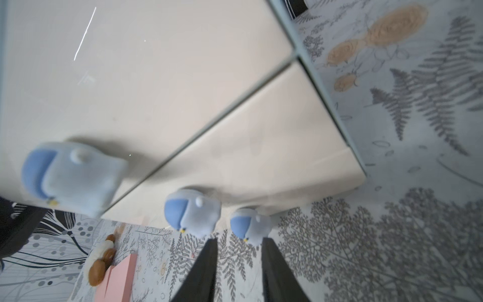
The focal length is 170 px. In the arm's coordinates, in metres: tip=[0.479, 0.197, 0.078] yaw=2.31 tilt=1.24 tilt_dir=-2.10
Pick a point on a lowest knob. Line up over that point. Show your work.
Lowest knob: pixel (249, 226)
Where the gripper would land: (289, 260)
Offset right in the image ≈ -0.009 m
Offset up in the image ≈ 0.017 m
Image right, in the arm's axes = (cos(yaw), sin(yaw)) = (cos(2.31), sin(2.31)) = (-0.674, 0.739)
Image up, in the arm's axes = (-sin(yaw), cos(yaw)) = (-0.739, -0.674)
Move = offset right × image right + offset up × image up = -0.009 × (-0.674, 0.739) + 0.017 × (-0.739, -0.674) = (-0.006, -0.018) m
New position = tip + move = (0.479, 0.197) + (-0.006, -0.018) = (0.473, 0.179) m
Distance to move = √((-0.006)² + (-0.018)²) = 0.019 m
Already lined up (within 0.02 m)? 0.019 < 0.02, so yes
